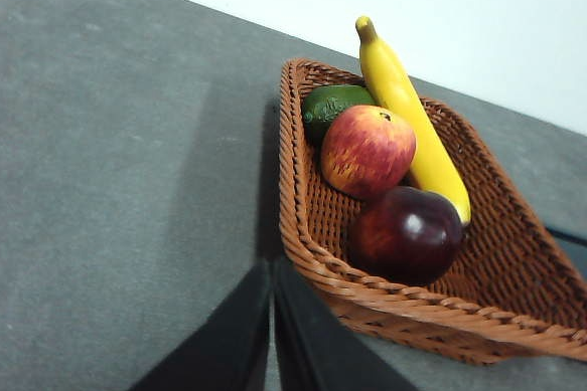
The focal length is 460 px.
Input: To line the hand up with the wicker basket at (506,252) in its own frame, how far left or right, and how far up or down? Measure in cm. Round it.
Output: Right by 16 centimeters; down by 10 centimeters.
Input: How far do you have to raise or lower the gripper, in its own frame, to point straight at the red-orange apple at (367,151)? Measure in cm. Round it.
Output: Down by 4 centimeters.
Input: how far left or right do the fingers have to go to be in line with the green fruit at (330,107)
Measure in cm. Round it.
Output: Right by 5 centimeters.
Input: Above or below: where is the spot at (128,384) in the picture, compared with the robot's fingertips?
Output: Below.
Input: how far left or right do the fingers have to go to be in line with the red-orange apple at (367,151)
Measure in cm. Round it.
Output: Right by 7 centimeters.
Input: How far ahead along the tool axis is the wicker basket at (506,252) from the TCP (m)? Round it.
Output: Approximately 0.18 meters.
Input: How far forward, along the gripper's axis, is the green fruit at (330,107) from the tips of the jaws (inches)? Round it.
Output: Approximately 11 inches.
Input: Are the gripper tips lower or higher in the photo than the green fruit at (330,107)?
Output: Lower.
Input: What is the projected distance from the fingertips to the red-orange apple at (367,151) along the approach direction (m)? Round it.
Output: Approximately 0.21 meters.
